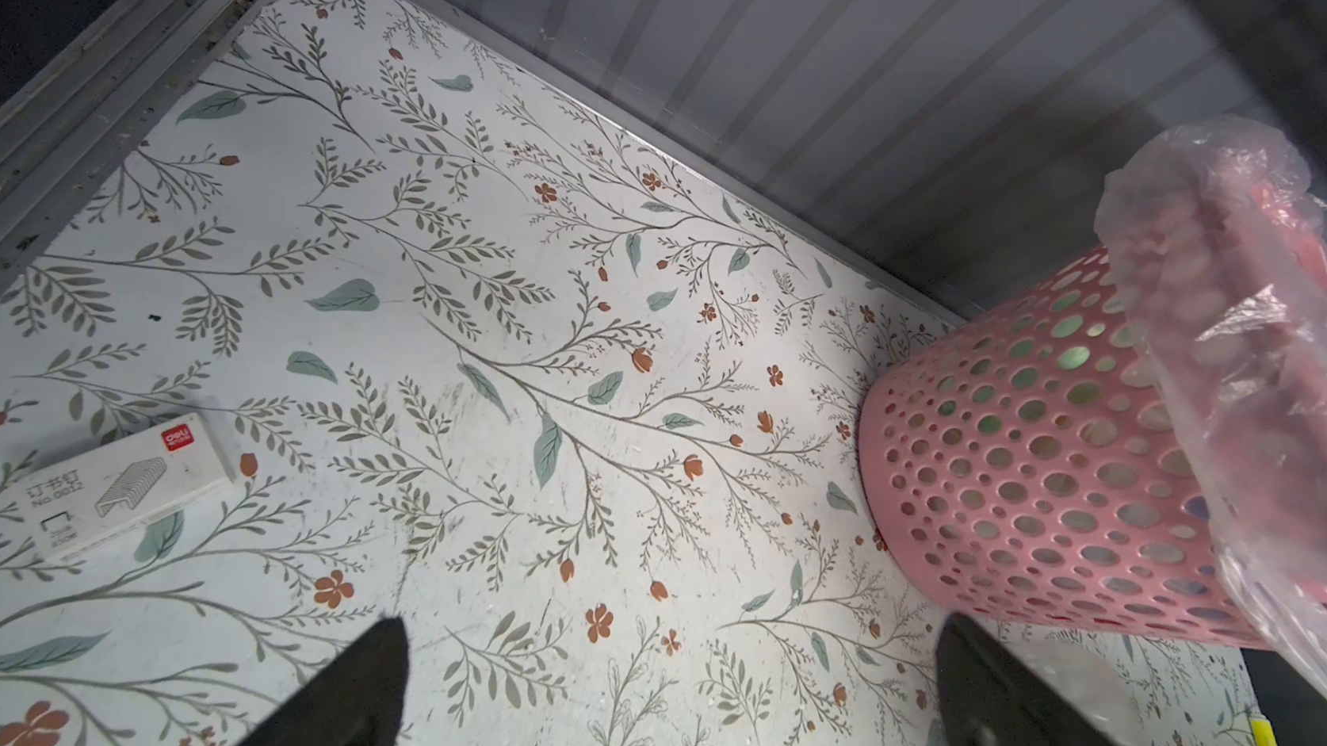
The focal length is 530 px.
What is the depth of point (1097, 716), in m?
0.462
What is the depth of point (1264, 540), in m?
0.211
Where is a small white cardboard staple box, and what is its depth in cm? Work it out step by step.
Location: (126, 475)
Opposite edges: (103, 446), (139, 524)
Span in pixels = √((139 − 103)² + (524 − 446)²) = 86 px
True span ≈ 3.1 cm
Distance from the camera = focal length × true span ÷ span in pixels = 530 × 3.1 ÷ 86 = 19.1 cm
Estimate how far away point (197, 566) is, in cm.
21.7
